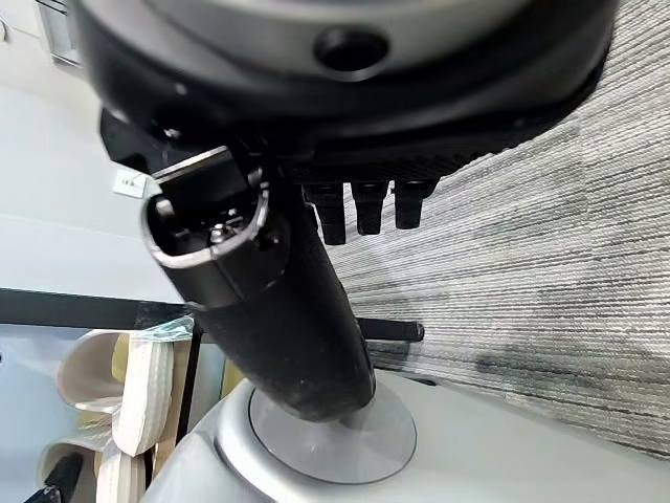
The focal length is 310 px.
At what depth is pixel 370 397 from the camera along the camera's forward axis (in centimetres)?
7.6

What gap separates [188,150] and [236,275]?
2.3cm

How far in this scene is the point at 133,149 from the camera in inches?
2.14

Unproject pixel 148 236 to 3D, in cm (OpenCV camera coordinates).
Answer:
(-3.2, -0.4, 5.4)

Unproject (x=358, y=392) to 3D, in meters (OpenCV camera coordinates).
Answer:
(0.006, 0.031, 0.073)

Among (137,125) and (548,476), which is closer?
(137,125)

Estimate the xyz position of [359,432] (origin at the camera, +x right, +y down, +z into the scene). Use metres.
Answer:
(0.007, 0.051, 0.093)

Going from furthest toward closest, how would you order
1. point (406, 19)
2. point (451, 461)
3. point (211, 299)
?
point (451, 461), point (211, 299), point (406, 19)

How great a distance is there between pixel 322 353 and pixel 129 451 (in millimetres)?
243

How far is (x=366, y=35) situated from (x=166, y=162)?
38 mm

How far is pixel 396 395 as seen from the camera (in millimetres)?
155

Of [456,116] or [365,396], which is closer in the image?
[456,116]

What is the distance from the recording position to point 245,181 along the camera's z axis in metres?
0.057

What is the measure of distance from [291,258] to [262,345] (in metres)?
0.019

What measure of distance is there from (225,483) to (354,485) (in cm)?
3.5

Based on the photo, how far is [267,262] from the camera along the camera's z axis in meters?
0.061

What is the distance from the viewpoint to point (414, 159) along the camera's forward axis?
63mm

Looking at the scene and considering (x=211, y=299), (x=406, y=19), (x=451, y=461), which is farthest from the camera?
(x=451, y=461)

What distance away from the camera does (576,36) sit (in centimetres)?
4.4

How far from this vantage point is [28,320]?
0.817 feet

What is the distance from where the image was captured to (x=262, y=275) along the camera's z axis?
0.061 metres

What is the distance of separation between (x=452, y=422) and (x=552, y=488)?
1.78 inches

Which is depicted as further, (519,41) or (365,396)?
(365,396)
